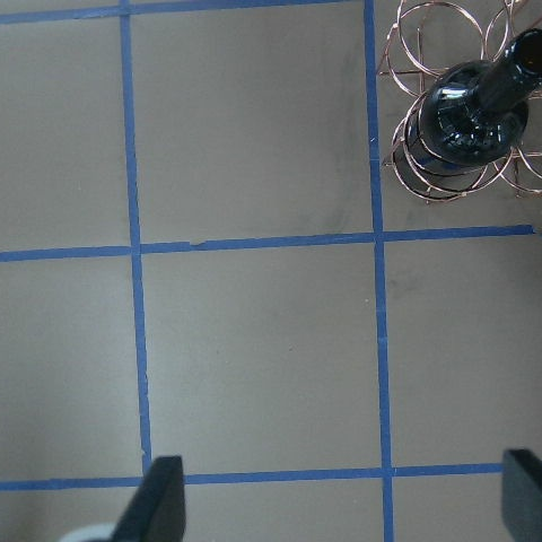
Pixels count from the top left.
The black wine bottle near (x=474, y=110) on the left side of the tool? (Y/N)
N

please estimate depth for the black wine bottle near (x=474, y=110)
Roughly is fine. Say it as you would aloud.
Three hundred thirty-five millimetres

